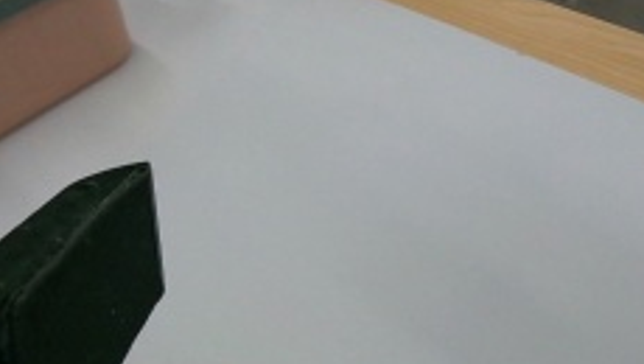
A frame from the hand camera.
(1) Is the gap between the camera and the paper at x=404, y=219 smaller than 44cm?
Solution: yes
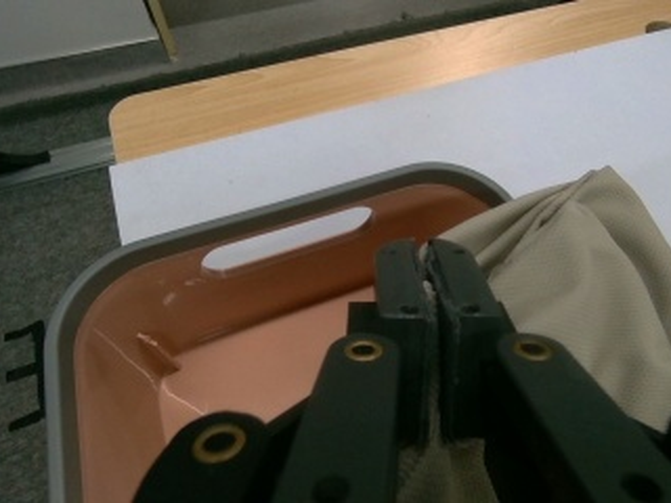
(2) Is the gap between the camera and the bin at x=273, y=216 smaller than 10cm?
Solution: no
